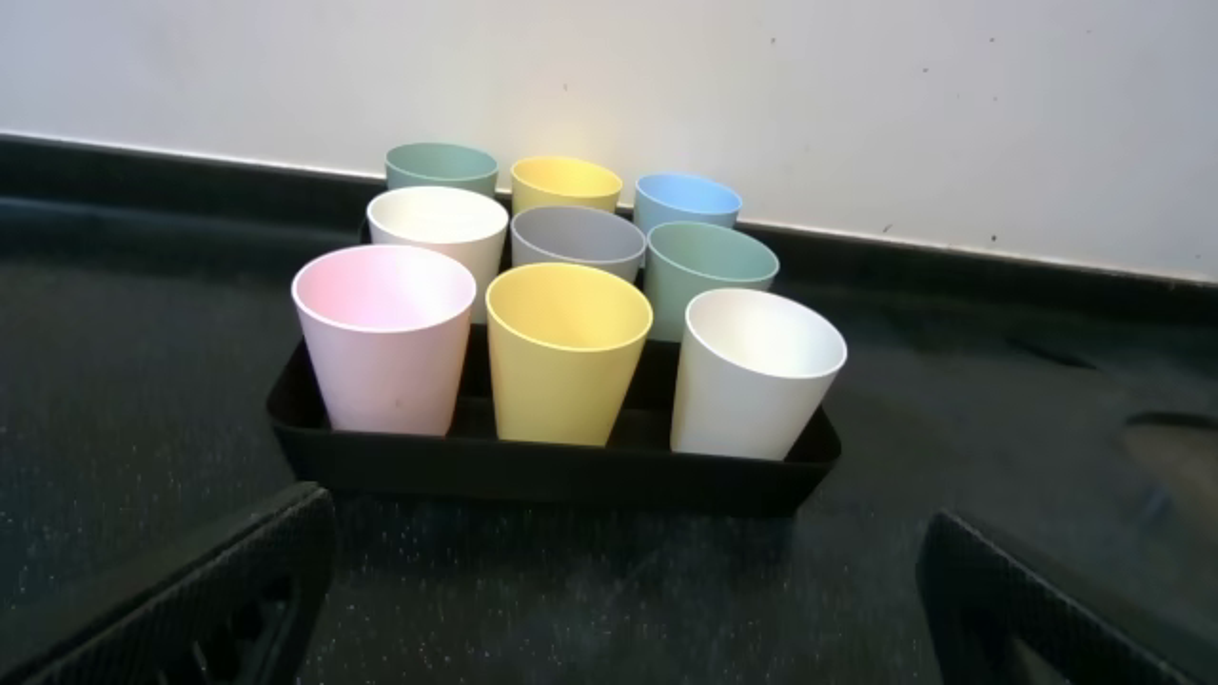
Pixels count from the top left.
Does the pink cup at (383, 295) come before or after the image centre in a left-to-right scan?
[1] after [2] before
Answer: [2]
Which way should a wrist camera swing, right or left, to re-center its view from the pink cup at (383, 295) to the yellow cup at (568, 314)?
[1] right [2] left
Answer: [1]
